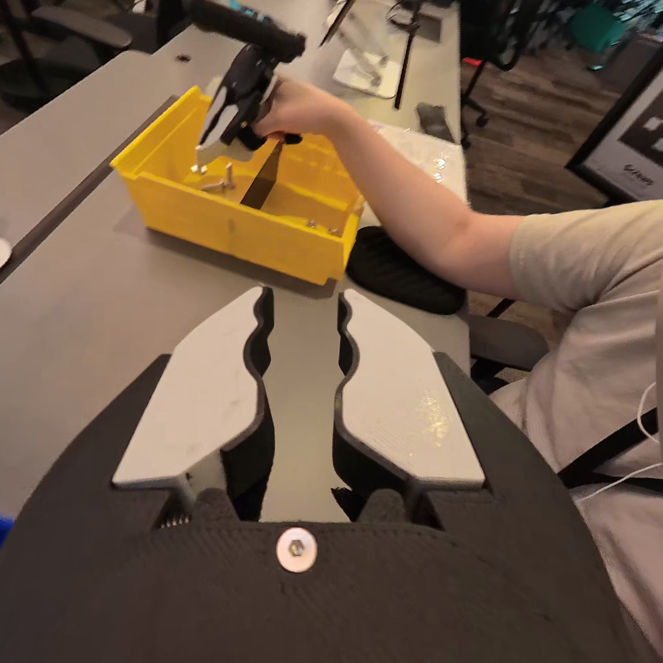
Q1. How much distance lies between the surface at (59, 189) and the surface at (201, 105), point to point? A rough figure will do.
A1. 24cm

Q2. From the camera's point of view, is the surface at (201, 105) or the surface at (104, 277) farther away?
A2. The surface at (201, 105)

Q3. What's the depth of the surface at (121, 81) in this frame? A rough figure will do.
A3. 60cm

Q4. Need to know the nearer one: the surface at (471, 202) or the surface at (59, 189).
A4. The surface at (59, 189)

